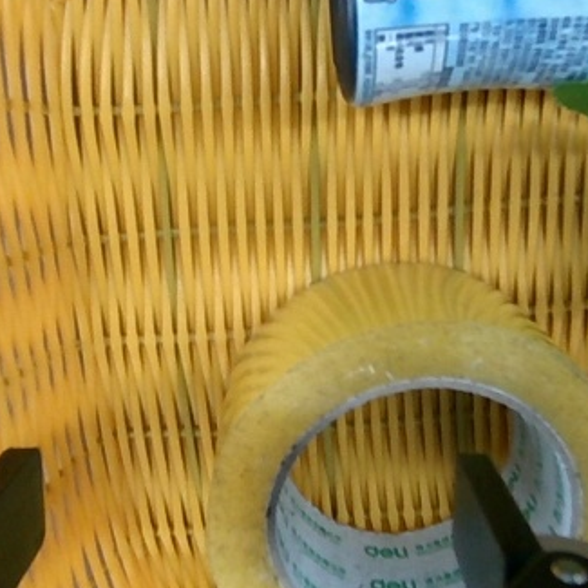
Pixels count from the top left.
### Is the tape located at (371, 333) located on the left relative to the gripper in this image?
no

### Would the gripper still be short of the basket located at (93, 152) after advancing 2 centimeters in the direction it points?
yes

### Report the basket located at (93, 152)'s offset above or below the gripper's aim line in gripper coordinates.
73 millimeters up

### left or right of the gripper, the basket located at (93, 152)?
left

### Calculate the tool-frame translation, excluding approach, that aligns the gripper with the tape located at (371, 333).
28 millimeters right; 31 millimeters up

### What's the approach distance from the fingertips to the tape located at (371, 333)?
approx. 6 millimeters

